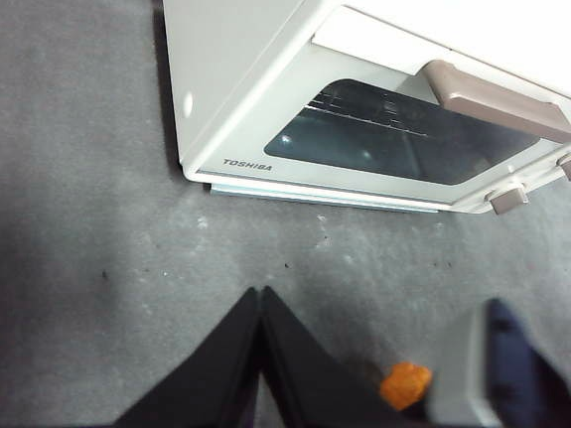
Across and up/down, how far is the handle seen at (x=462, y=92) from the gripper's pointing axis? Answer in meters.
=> Shift 0.108 m right and 0.034 m up.
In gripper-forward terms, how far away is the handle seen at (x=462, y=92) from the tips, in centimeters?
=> 14.4 cm or so.
